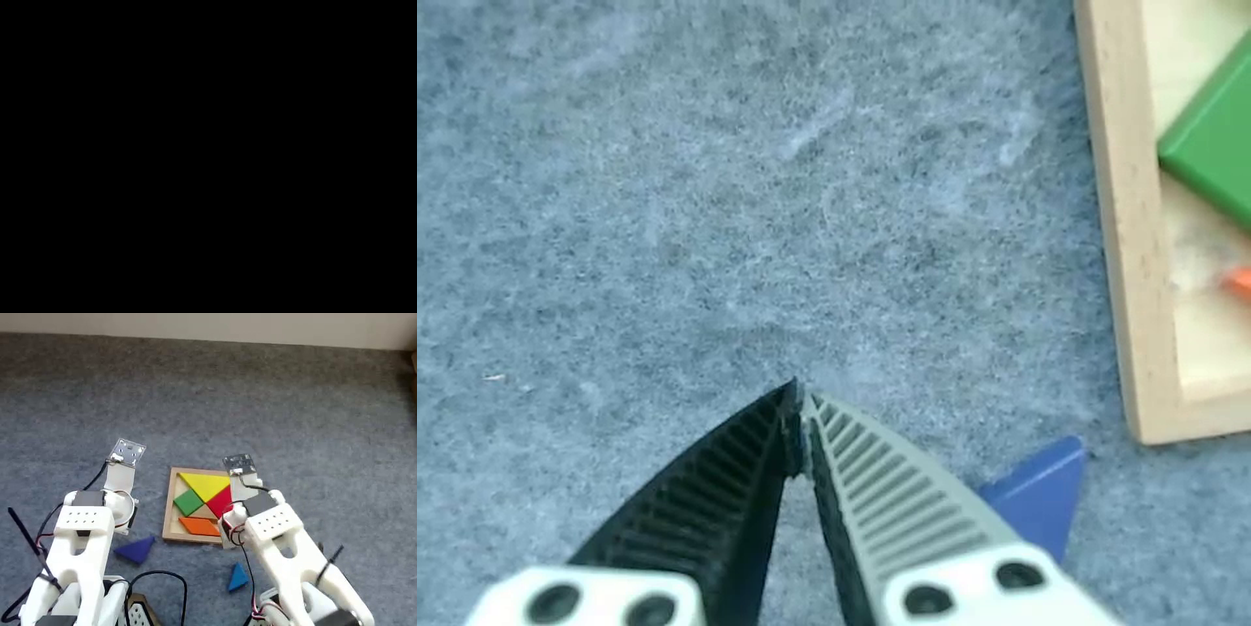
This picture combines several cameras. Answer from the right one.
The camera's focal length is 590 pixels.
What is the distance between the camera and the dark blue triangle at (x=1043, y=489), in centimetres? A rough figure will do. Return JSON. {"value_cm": 13}
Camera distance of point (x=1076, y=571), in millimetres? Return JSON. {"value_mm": 148}
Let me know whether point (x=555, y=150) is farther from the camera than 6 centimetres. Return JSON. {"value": true}
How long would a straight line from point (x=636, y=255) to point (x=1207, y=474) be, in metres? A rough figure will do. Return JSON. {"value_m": 0.14}
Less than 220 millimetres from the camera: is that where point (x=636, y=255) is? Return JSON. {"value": true}
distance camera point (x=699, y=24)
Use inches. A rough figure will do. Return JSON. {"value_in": 5}
